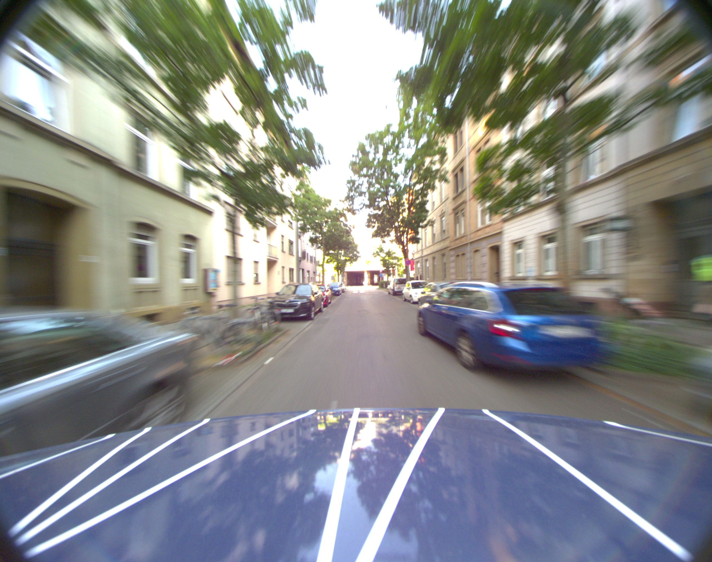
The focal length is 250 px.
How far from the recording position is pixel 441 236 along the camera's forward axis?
81.7 ft

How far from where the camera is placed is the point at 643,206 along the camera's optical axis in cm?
712

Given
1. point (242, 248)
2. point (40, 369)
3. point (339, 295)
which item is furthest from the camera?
point (339, 295)

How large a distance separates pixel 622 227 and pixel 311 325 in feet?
34.5

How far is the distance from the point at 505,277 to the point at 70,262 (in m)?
17.3

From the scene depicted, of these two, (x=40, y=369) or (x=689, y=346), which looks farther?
(x=689, y=346)

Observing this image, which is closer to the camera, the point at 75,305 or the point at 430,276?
the point at 75,305

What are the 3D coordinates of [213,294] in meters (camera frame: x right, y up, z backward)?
(-6.29, -0.47, -10.91)

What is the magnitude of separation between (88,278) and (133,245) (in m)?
2.01

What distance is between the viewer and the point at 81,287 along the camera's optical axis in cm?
589

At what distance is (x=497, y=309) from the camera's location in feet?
12.1

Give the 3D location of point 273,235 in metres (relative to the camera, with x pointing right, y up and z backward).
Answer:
(-6.84, 3.98, -20.39)

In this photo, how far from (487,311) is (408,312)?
377 inches

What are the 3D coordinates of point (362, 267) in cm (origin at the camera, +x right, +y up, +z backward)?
(156, 481, -7642)

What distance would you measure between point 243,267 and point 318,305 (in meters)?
5.92

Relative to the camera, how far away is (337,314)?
1277 cm

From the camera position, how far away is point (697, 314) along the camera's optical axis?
6.55m

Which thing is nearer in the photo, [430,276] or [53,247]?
[53,247]

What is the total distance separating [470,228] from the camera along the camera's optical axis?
18351mm

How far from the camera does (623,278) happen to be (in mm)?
7665

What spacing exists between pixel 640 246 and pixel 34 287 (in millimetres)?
16039

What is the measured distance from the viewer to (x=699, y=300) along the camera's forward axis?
20.0ft

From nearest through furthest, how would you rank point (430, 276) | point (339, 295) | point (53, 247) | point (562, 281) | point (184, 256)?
point (562, 281) < point (53, 247) < point (184, 256) < point (339, 295) < point (430, 276)
